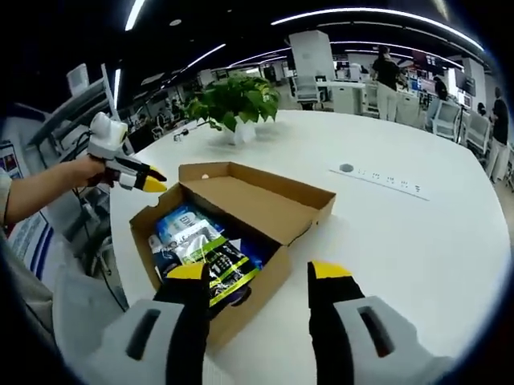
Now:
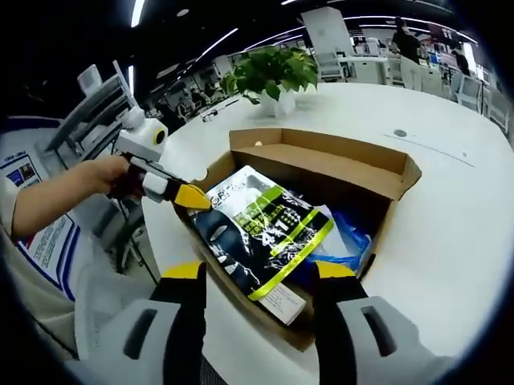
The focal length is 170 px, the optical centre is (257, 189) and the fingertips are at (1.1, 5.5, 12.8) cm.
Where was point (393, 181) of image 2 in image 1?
[303, 222]
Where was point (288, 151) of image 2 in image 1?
[227, 187]
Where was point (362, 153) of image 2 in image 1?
[295, 192]
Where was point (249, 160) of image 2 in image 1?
[193, 193]
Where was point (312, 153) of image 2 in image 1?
[249, 190]
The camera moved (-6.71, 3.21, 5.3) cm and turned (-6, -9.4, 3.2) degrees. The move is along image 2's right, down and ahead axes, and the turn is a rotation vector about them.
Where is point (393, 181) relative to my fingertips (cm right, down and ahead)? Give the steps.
Match in image 1: (303, 222)
Lens distortion: too large to triangulate
Estimated depth ≈ 17.4 cm
Right of the camera ≈ 18.2 cm
Down from the camera ≈ -1.1 cm
Offset = (right, down, depth) − fingertips = (18.2, -1.1, 17.4) − (1.1, 5.5, 12.8) = (17.1, -6.6, 4.6) cm
Between the fingers? no
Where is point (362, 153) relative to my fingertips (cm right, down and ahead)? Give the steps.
Match in image 1: (295, 192)
Lens distortion: too large to triangulate
Estimated depth ≈ 26.5 cm
Right of the camera ≈ 19.4 cm
Down from the camera ≈ -6.7 cm
Offset = (right, down, depth) − fingertips = (19.4, -6.7, 26.5) − (1.1, 5.5, 12.8) = (18.3, -12.2, 13.7) cm
Between the fingers? no
